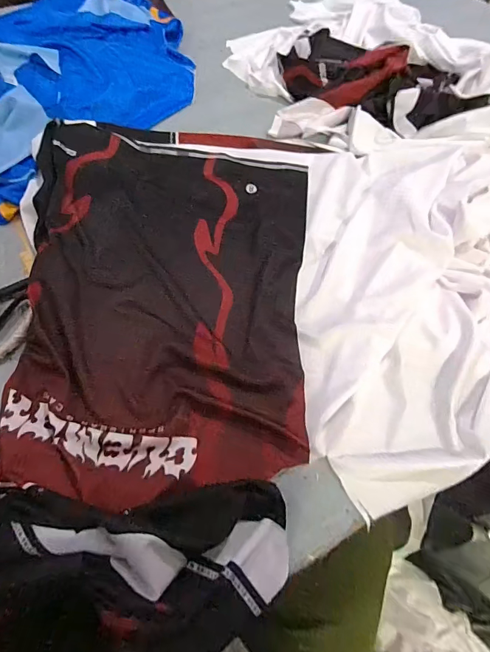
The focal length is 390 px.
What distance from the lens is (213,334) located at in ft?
1.593

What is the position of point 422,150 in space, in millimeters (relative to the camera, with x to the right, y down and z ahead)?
(281, -287, 624)

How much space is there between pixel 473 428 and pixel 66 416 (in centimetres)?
43.4

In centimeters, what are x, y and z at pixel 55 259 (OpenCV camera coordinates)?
(-25.2, -9.0, 48.3)

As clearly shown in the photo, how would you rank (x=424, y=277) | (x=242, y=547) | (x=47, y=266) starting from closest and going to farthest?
1. (x=242, y=547)
2. (x=47, y=266)
3. (x=424, y=277)

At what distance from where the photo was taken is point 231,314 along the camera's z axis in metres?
0.503

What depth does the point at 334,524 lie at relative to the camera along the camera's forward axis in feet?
1.401

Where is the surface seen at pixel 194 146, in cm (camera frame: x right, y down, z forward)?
(-8.9, -31.5, 62.8)

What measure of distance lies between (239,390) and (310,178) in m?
0.365

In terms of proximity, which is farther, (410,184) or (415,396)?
(410,184)

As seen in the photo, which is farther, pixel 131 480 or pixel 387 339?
pixel 387 339

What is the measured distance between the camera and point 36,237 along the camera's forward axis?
19.84 inches

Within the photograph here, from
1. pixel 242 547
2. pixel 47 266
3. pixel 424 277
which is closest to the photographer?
pixel 242 547

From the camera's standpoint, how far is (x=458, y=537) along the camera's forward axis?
91.1 cm

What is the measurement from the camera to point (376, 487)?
443mm

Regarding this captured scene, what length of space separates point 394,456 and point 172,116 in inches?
24.96

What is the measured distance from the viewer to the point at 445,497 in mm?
920

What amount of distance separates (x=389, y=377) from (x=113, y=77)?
0.657 meters

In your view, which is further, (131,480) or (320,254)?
(320,254)

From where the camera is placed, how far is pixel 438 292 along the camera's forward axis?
0.526 meters

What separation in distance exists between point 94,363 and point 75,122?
1.320ft

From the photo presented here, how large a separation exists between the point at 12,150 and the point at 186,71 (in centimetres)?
38.7

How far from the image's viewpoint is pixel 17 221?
0.521 m
